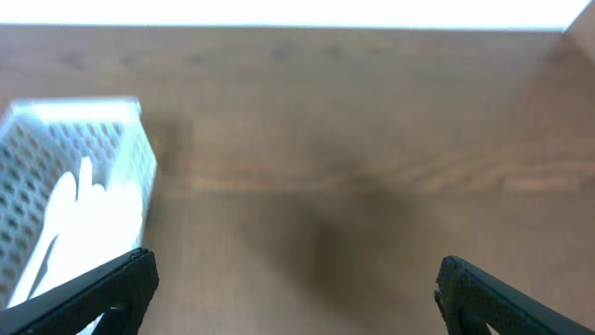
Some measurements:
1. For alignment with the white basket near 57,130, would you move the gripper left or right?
left
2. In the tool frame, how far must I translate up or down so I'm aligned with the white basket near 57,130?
down 0.026 m
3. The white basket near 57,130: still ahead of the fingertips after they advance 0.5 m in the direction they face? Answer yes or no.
no
